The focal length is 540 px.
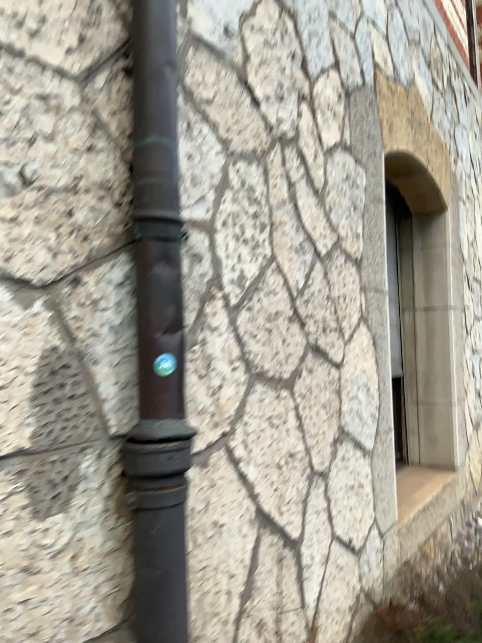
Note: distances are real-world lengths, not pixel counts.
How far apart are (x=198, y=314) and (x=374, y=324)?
4.38 feet

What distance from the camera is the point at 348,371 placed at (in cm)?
223

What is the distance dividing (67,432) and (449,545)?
2318 mm

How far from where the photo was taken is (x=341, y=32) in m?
2.35

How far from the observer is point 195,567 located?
1.31 metres

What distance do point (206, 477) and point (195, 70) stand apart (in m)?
1.08

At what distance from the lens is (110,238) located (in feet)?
3.80

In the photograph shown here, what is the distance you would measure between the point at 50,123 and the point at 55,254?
0.82ft

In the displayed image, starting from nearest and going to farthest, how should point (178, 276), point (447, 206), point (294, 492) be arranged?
point (178, 276) → point (294, 492) → point (447, 206)

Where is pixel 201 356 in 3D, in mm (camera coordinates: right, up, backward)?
(-102, -110, -1395)

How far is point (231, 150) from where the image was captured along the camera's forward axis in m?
1.57

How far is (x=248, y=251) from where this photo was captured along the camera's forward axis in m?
1.61

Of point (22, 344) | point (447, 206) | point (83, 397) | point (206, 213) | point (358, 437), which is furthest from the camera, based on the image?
point (447, 206)

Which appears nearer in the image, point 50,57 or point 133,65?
point 50,57

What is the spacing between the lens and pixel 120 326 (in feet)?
3.82

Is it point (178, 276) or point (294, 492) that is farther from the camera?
point (294, 492)

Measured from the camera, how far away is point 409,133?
126 inches

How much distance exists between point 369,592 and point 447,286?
87.2 inches

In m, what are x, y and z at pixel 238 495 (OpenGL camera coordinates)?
(0.00, -0.50, -1.50)

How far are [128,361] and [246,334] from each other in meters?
0.50

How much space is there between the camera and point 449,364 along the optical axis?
3678 millimetres

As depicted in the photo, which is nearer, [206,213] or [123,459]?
[123,459]

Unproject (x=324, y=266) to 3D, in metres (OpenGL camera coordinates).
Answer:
(0.32, 0.18, -2.06)
